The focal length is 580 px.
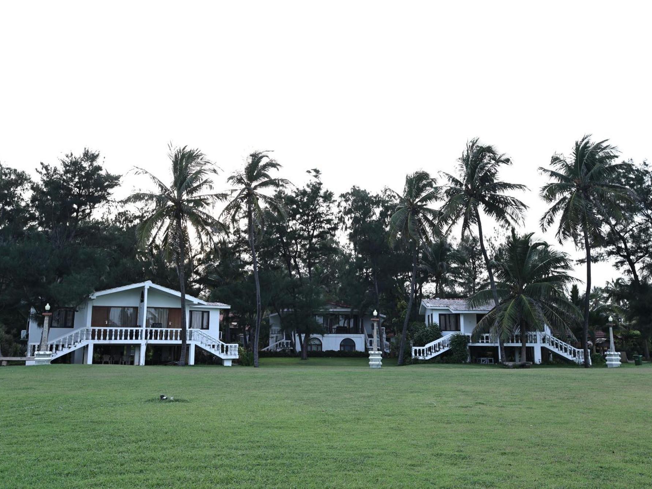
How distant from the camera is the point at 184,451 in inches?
272

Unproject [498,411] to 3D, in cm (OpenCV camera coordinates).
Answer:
(311, 303, 1048)

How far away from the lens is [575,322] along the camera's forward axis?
33543 mm

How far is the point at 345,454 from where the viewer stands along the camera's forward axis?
22.9 ft

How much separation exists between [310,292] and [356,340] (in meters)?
12.0

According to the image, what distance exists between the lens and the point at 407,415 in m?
9.85

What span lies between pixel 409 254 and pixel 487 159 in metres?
16.1

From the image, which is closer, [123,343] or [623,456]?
[623,456]

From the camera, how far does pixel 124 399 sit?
11.4 m

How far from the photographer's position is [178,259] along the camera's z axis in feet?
121

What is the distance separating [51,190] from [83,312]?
24.4 ft

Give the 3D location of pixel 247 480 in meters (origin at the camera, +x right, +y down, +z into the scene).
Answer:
(-0.81, 2.41, 5.87)

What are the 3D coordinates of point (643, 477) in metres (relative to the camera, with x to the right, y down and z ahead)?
(3.36, 2.48, 6.18)

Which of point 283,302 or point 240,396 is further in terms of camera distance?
point 283,302

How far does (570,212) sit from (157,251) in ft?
88.1

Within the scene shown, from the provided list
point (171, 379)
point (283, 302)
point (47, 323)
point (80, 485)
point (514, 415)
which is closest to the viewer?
point (80, 485)

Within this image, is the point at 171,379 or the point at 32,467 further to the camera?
the point at 171,379

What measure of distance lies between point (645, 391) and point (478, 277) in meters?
39.8

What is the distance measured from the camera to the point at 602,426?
29.7 feet

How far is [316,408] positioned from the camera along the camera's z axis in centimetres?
1062

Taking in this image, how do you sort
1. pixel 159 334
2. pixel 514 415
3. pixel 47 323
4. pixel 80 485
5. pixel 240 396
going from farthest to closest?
pixel 159 334 > pixel 47 323 > pixel 240 396 > pixel 514 415 > pixel 80 485

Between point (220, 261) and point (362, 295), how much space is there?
12.0 m

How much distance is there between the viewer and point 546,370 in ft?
80.8
